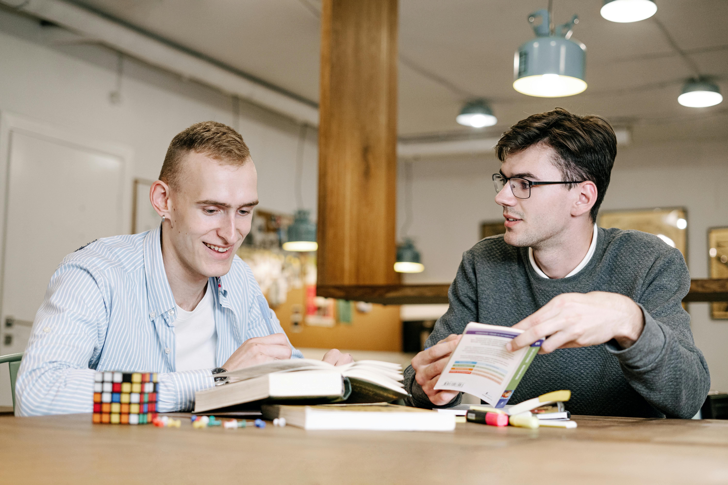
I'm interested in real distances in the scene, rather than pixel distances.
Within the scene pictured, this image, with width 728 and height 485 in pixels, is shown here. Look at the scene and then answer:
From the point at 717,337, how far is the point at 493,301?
642cm

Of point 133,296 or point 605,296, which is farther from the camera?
point 133,296

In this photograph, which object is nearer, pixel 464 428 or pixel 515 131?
pixel 464 428

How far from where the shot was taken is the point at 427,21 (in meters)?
4.63

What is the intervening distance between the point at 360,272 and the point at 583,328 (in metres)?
1.97

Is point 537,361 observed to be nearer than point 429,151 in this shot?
Yes

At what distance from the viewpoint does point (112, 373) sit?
110 cm

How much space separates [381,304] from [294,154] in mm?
4137

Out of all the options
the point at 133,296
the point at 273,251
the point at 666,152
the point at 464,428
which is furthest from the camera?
the point at 666,152

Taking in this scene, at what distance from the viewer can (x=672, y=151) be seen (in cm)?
757

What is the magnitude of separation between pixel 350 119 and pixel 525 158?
1.41 metres

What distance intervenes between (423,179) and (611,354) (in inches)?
286

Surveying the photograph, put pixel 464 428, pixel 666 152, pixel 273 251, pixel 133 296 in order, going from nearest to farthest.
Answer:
pixel 464 428 < pixel 133 296 < pixel 273 251 < pixel 666 152

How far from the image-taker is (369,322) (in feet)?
26.1

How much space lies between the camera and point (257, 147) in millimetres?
6340

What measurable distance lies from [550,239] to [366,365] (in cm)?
78

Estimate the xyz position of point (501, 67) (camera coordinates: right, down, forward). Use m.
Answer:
(1.15, -1.47, 5.45)

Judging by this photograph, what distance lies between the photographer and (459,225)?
8.41 meters

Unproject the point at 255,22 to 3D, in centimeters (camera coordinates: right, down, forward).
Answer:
(-78, -158, 467)

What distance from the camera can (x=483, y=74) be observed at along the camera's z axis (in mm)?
5633

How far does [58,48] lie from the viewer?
4508 mm

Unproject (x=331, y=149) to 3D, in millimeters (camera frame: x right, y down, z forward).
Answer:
(-156, -438, 3080)

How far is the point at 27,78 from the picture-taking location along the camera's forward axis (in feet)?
14.2
